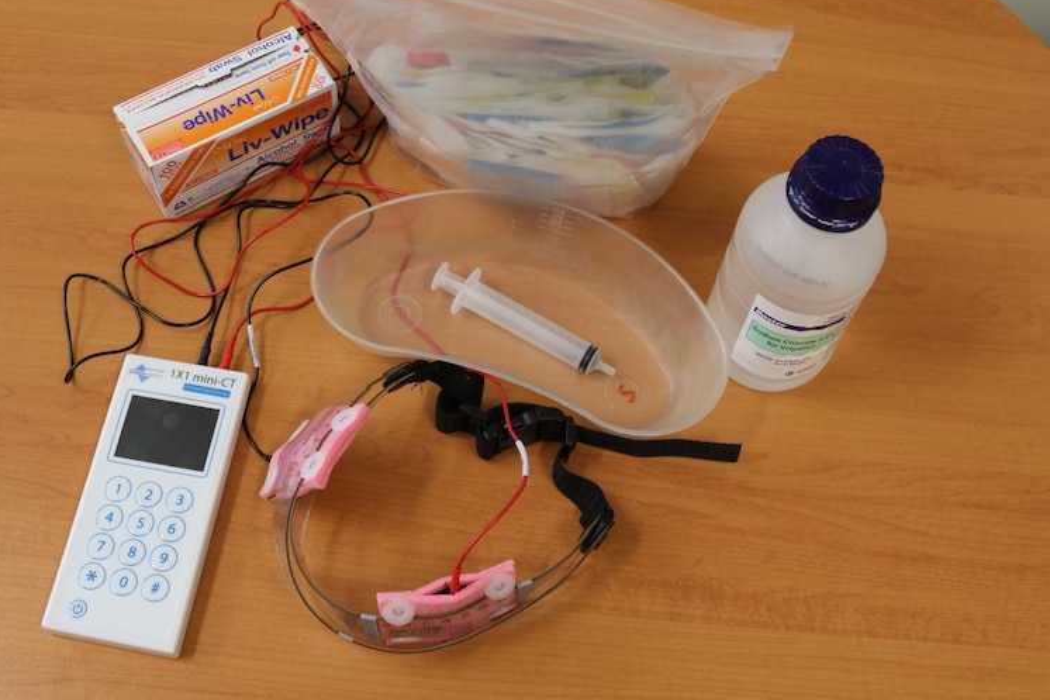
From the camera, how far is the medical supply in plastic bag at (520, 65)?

About 86.3 centimeters.

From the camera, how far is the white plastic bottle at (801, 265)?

About 77.0 centimeters.

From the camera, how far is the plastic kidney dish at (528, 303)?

About 89.3 centimeters.

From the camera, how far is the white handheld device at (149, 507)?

About 80.6 centimeters.

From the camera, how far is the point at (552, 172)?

About 87.9 centimeters.

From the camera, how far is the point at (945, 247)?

About 90.2 centimeters.

